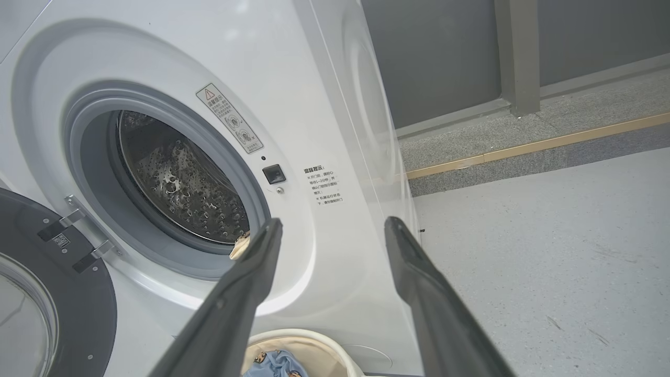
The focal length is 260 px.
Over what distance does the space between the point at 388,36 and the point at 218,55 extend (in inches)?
43.65

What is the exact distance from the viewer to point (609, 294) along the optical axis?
1.684ft

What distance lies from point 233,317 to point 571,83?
147.6 cm

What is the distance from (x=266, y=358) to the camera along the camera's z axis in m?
0.453

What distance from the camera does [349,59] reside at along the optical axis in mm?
330

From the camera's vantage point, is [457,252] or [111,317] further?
[457,252]

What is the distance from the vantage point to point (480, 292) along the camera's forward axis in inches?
24.78

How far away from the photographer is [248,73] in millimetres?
236

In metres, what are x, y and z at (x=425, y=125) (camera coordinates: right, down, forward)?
(0.455, -0.414, 1.277)

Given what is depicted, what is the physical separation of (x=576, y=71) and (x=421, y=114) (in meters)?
0.620

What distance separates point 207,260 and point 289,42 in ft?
1.458

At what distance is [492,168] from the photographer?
3.028 ft

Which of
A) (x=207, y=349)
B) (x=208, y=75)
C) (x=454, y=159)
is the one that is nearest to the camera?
(x=207, y=349)

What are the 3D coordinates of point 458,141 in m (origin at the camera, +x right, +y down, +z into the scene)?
(0.512, -0.277, 1.059)

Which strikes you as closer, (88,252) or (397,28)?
(88,252)

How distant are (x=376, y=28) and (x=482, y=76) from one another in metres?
0.512

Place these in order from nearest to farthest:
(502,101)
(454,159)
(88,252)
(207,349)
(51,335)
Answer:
(207,349) < (51,335) < (88,252) < (454,159) < (502,101)

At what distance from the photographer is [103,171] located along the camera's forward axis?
0.441 m

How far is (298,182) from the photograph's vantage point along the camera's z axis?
0.292 meters

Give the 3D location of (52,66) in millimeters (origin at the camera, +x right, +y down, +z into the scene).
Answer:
(-351, -176, 300)

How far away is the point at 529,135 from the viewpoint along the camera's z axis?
0.894m

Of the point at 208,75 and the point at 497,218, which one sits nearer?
the point at 208,75

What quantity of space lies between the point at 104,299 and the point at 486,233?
0.948 m
